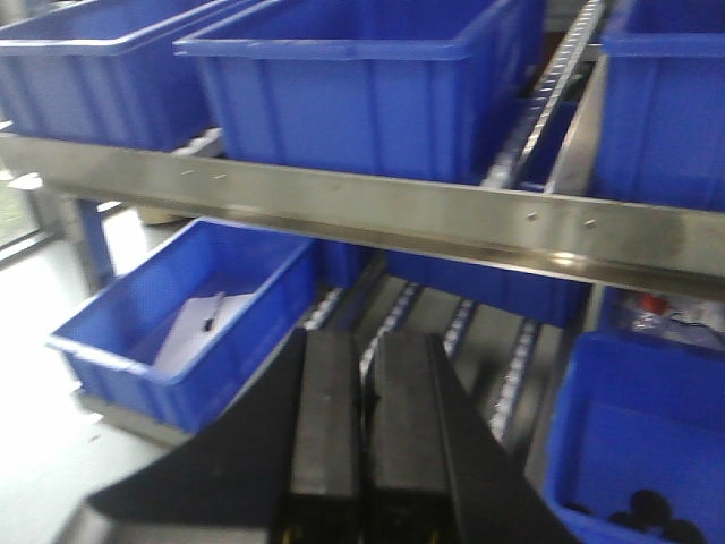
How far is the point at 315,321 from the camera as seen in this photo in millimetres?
1307

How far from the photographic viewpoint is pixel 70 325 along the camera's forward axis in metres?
1.128

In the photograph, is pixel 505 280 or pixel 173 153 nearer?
pixel 173 153

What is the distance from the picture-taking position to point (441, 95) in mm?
574

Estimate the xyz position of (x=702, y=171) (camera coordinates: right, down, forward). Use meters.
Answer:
(0.318, -0.067, 0.517)

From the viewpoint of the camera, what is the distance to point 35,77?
82.9 centimetres

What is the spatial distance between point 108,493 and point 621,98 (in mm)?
548

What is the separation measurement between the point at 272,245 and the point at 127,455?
0.575 m

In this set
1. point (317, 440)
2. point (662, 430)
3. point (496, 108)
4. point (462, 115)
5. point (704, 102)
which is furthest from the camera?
point (662, 430)

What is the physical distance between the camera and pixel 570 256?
1.948ft

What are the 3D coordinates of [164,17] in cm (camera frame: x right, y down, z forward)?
(-39.0, -46.9, 115.6)

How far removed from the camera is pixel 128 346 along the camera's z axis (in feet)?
4.155

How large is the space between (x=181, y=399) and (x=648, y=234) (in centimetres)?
79.1

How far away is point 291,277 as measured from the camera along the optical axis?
1233 mm

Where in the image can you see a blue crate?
(181, 329)

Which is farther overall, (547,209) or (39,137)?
(39,137)

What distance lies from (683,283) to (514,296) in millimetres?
692

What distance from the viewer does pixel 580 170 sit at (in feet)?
1.940
